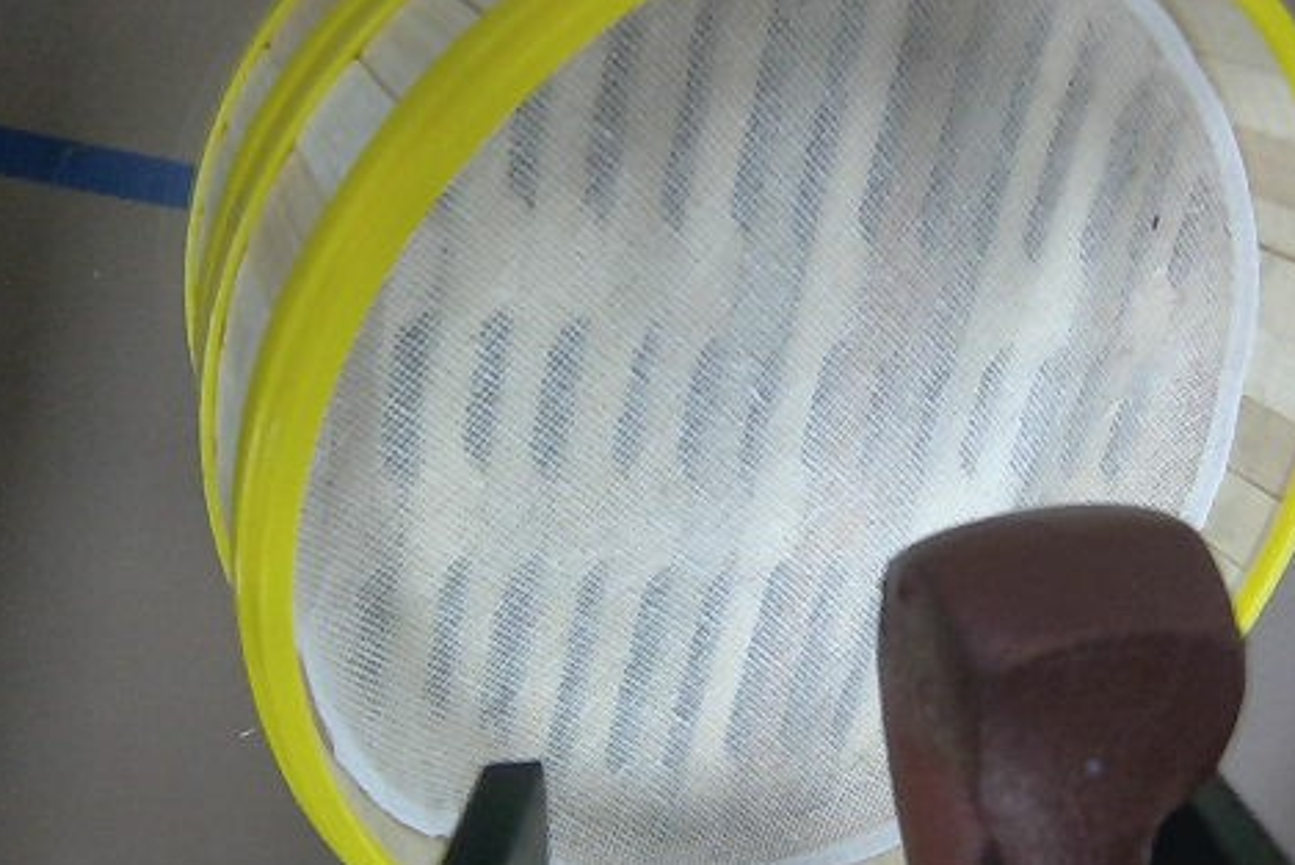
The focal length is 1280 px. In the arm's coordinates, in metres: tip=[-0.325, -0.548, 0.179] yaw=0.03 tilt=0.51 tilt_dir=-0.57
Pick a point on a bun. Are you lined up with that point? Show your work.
Bun: at (1067, 766)
Spot straight below the gripper: (593, 485)
Error right in the picture ≈ 0.014 m
Error up in the picture ≈ 0.023 m, after correcting for the viewing angle (in raw pixels, the point is below the landing spot)
Picture right, in the arm's axes = (cos(yaw), sin(yaw)) = (cos(0.03), sin(0.03)) = (1.000, 0.030)
Picture up, in the arm's axes = (-sin(yaw), cos(yaw)) = (-0.030, 1.000)
Move = error right * picture right + error up * picture up = 0.014 * (1.000, 0.030) + 0.023 * (-0.030, 1.000) = (0.013, 0.023) m
Target = tip + move = (-0.325, -0.548) + (0.013, 0.023) = (-0.312, -0.525) m
Length of the move = sqrt(0.013^2 + 0.023^2) = 0.026 m
Lined up (within 0.02 m)? 0.026 >= 0.02, so no
